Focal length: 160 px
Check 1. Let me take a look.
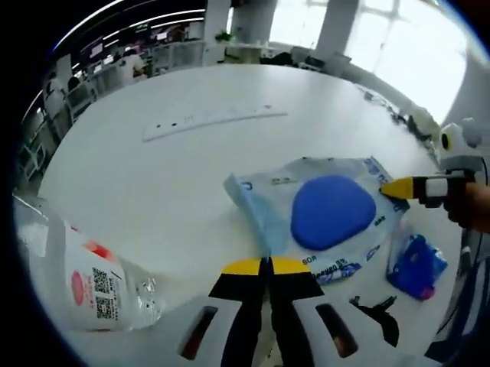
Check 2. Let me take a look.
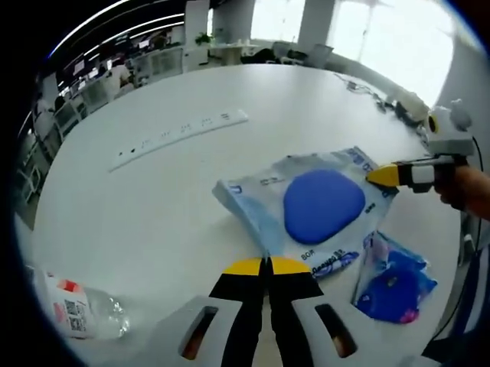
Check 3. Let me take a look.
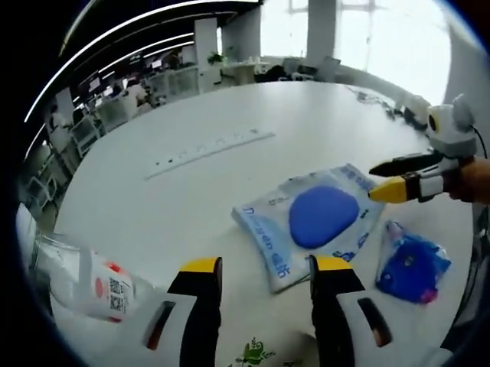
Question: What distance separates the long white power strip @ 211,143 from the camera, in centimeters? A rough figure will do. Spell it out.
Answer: thirty-three centimetres

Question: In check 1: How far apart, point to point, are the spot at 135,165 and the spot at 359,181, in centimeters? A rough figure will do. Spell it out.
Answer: thirty-two centimetres

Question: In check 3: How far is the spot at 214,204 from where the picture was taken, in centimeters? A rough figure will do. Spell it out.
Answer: twenty-two centimetres

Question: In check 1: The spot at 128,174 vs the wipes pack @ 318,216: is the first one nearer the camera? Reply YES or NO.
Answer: NO

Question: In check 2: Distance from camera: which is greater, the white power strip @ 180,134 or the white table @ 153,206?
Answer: the white power strip

